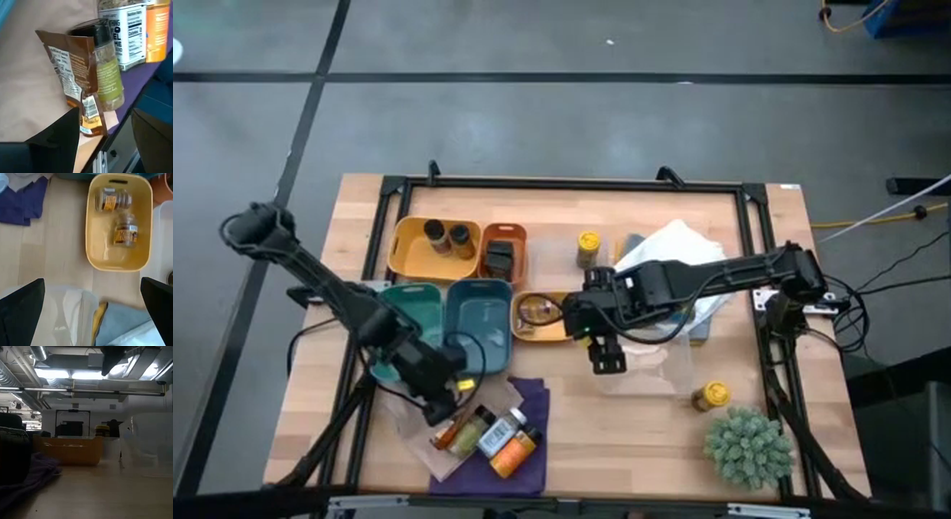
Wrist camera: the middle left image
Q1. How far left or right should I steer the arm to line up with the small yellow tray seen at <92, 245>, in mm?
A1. 19 mm to the right, more or less.

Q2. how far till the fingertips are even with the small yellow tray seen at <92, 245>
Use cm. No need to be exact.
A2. About 20 cm, forward only.

